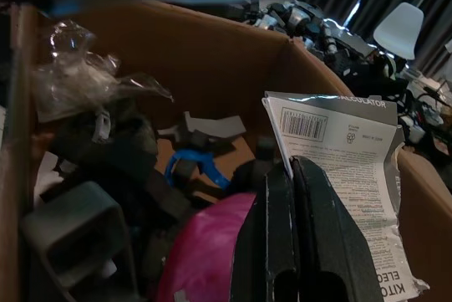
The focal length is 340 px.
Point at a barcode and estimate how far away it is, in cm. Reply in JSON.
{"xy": [304, 125], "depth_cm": 13.2}
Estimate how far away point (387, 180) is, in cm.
15.3
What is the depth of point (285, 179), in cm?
9.8
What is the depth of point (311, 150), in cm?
13.2
